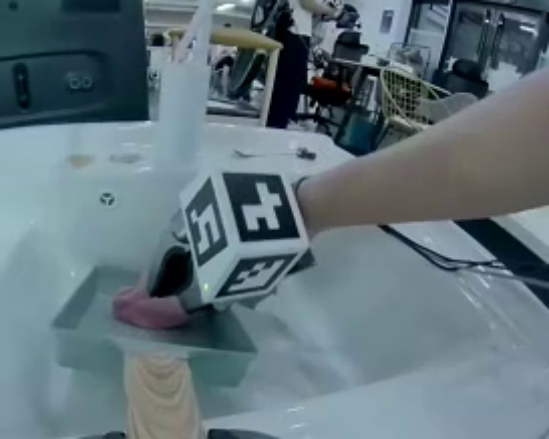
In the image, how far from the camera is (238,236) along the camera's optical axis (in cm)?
19.2

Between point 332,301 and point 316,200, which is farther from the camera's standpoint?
point 332,301

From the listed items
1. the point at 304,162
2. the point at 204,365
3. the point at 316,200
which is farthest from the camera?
the point at 304,162

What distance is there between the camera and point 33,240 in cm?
27.2

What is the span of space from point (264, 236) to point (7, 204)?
0.30m

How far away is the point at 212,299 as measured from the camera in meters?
0.22

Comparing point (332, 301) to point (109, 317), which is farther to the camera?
point (332, 301)

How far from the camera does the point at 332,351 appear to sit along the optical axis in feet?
1.04

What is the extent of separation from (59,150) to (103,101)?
314 mm

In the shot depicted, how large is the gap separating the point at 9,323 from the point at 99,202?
182 millimetres

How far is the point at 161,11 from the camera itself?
476.0 centimetres

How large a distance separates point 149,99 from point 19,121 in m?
0.29

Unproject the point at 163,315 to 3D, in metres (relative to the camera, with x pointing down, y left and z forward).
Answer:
(0.097, 0.110, 0.283)

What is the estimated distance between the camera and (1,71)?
411mm

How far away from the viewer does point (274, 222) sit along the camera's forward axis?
0.21m

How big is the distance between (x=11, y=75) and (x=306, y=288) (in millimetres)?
650

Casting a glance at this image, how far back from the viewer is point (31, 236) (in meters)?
0.27

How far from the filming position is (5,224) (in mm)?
261

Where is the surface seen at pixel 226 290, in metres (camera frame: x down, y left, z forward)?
(0.052, 0.034, 0.217)

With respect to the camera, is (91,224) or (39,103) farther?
(39,103)

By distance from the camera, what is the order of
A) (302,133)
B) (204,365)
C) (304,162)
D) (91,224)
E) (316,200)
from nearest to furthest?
(204,365)
(316,200)
(91,224)
(304,162)
(302,133)

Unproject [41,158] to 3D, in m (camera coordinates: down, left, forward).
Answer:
(-0.091, 0.279, 0.305)

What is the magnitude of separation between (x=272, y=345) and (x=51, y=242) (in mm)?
288
